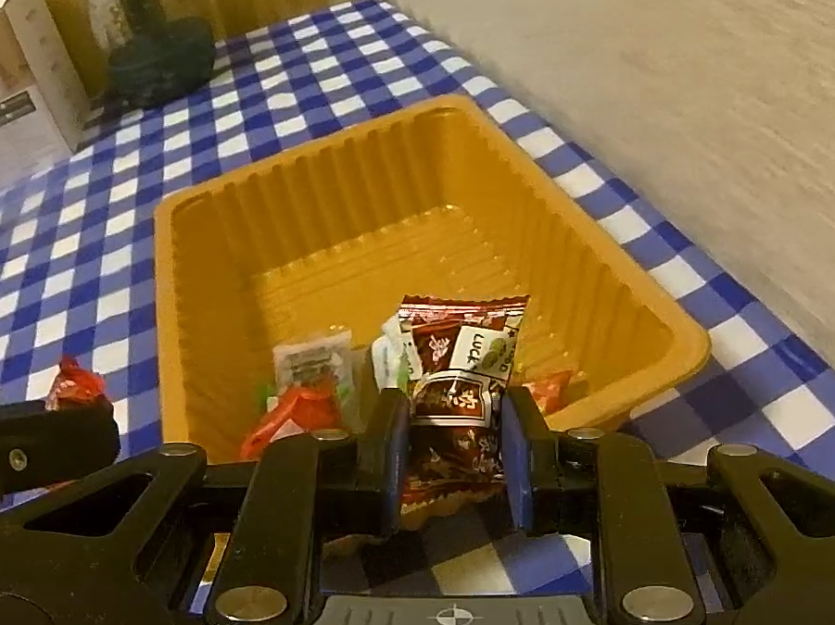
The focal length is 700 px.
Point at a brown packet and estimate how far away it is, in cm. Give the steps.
Position in the image: (457, 343)
Opposite edges: (462, 301), (462, 490)
Size in the image = 490 - 301 = 189 px
True size: about 4.1 cm
Distance from the camera = focal length * true size / size in the image = 700 * 4.1 / 189 = 15.2 cm
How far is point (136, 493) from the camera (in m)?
0.081
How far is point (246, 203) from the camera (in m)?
0.432
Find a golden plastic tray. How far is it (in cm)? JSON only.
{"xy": [416, 201], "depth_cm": 46.7}
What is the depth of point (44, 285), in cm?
49.4
